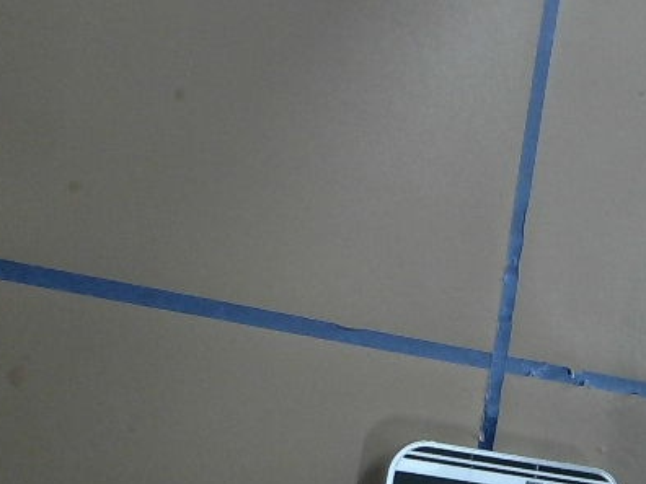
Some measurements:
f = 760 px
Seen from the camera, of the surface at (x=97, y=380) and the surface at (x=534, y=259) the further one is the surface at (x=534, y=259).
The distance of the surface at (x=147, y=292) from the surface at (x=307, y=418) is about 4.3 inches.
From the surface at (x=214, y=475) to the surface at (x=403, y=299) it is 5.6 inches.
